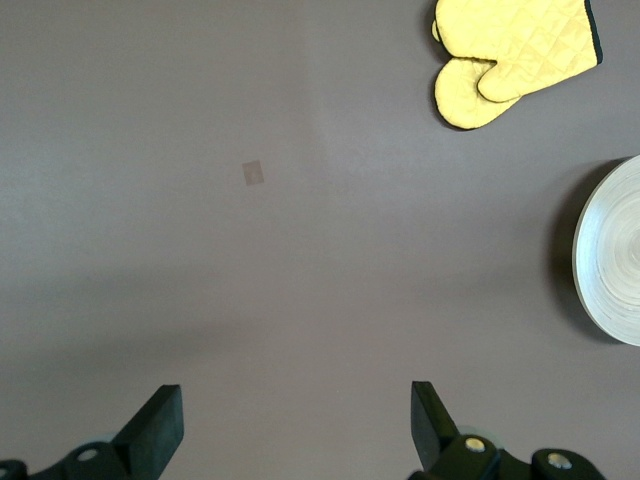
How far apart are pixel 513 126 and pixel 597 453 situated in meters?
0.553

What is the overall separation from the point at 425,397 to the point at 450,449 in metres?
0.029

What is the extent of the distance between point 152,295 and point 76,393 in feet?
0.545

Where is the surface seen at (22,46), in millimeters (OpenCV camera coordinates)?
(-360, -237, 461)

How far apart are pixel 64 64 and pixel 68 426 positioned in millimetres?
467

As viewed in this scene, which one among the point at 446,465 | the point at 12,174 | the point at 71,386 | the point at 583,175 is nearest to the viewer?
the point at 446,465

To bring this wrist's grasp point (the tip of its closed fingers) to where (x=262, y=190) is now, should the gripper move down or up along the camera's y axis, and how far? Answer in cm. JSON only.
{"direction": "up", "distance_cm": 13.4}

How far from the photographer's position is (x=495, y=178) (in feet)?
1.842

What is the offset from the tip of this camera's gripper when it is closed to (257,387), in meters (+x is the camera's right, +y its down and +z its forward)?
(-0.082, 0.140, 0.382)

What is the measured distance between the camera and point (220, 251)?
20.42 inches

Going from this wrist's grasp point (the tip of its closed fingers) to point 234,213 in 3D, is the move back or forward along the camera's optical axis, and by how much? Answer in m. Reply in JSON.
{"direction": "forward", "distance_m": 0.352}

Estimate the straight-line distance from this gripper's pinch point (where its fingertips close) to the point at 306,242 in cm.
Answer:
37.5

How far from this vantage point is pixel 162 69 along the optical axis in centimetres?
48.6

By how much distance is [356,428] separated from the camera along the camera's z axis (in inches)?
22.57

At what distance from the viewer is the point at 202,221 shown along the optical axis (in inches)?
20.14

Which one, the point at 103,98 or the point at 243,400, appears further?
the point at 243,400

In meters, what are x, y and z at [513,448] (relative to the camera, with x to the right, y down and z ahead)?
(0.304, 0.327, 0.614)

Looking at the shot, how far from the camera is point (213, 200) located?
51.1 centimetres

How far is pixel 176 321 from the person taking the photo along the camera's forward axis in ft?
1.708

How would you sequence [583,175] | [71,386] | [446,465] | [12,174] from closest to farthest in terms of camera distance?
[446,465]
[12,174]
[71,386]
[583,175]

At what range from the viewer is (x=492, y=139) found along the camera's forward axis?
0.554m

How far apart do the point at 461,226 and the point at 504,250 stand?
0.079 meters

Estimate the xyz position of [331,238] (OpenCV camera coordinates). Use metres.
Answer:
(0.011, -0.008, 0.537)

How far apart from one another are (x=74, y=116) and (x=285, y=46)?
27.9 centimetres

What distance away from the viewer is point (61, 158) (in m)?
0.480

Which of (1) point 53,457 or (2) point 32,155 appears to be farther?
(1) point 53,457

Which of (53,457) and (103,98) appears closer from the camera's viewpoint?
(103,98)
